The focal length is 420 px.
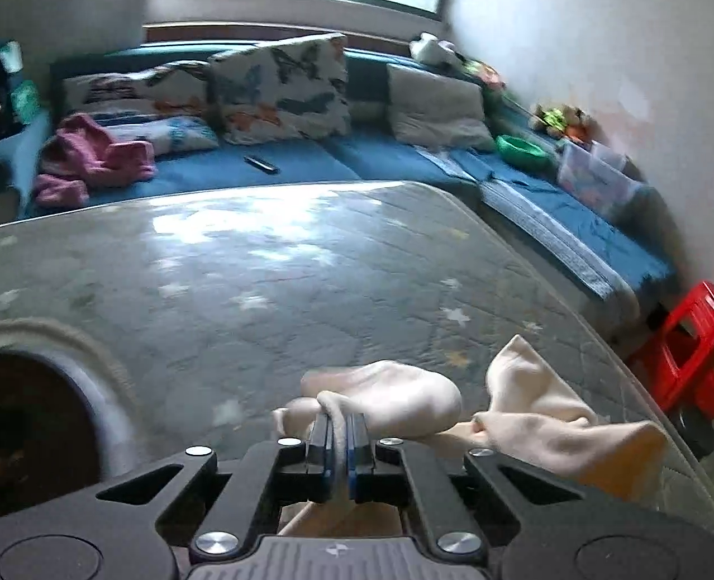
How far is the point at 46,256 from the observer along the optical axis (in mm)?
335

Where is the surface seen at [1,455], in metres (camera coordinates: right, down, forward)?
(-0.235, 0.105, 0.183)

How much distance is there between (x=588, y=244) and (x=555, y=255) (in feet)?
0.485

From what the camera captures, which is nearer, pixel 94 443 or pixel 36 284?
pixel 94 443

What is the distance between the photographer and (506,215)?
1573mm

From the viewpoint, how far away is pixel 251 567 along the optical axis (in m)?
0.052

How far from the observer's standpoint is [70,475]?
0.634 ft

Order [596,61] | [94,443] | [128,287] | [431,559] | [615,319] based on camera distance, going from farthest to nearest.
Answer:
1. [596,61]
2. [615,319]
3. [128,287]
4. [94,443]
5. [431,559]

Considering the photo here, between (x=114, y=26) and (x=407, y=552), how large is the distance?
6.279ft

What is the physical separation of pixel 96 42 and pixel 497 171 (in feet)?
5.938

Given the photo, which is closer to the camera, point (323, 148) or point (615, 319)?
point (615, 319)

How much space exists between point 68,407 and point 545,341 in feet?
1.378

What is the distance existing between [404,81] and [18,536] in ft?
6.961

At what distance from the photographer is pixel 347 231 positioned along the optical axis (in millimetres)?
466

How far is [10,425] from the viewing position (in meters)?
0.202

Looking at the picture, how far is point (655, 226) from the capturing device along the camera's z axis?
159.5 centimetres

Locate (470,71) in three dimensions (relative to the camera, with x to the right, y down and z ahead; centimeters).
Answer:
(65.1, -125.7, 209.0)

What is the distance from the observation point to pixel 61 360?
255 millimetres

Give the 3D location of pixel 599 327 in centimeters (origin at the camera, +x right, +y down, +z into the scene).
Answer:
(86.9, 11.7, 131.0)

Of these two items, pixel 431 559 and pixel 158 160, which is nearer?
pixel 431 559

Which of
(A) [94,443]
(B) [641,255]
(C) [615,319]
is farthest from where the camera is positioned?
(B) [641,255]

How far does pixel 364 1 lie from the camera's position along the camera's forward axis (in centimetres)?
225.5

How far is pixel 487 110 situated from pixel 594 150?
70.9 cm
